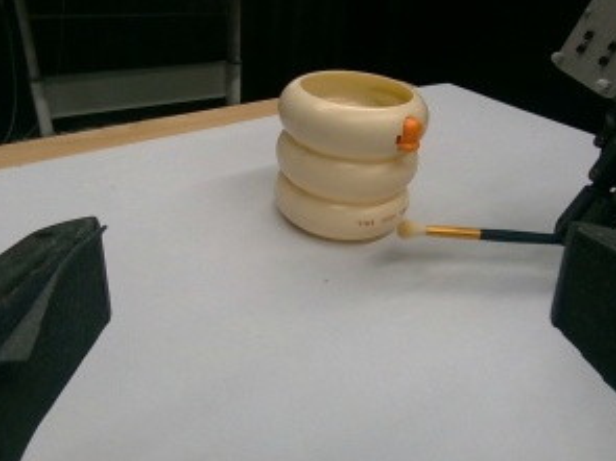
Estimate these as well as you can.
Input: How wide does the ringed cream holder at pixel (353, 113) measure? Report lengths in inches. Digits only.
Output: 3.8
